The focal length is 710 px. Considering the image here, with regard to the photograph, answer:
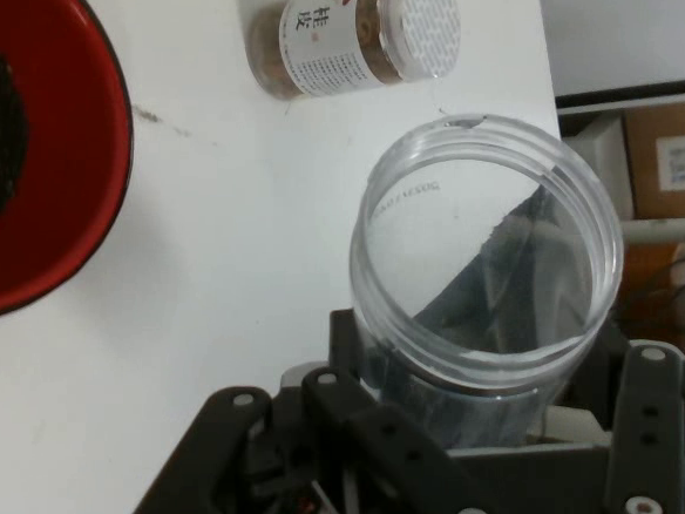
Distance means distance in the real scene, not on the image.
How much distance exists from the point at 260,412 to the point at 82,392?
0.262 meters

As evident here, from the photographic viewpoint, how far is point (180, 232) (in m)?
0.412

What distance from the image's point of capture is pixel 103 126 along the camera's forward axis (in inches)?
12.29

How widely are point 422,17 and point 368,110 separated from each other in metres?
0.164

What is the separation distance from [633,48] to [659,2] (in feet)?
0.251

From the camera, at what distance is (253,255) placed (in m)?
0.458

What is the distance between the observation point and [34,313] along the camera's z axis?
345 mm

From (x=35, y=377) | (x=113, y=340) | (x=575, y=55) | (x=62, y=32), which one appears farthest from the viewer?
(x=575, y=55)

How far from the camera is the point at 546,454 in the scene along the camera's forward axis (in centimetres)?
11.8

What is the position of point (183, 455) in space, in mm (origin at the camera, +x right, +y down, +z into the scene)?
(-27, 33, 120)

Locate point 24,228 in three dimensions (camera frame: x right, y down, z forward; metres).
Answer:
(-0.136, -0.012, 0.308)

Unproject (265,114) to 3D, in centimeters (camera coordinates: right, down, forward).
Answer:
(-5.0, -9.3, 46.4)

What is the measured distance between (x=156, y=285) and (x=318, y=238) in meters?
0.142

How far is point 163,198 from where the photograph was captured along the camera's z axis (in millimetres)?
402

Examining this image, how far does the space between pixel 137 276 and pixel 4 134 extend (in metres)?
0.106

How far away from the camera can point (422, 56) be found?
0.394 m

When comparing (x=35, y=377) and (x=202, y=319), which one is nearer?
(x=35, y=377)

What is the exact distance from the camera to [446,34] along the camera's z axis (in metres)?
0.414

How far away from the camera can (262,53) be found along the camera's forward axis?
1.454 feet

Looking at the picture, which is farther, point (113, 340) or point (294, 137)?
point (294, 137)

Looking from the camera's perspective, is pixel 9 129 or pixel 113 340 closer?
pixel 9 129

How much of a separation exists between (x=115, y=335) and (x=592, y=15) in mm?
936

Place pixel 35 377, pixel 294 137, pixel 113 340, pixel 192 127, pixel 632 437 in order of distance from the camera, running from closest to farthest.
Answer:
pixel 632 437, pixel 35 377, pixel 113 340, pixel 192 127, pixel 294 137
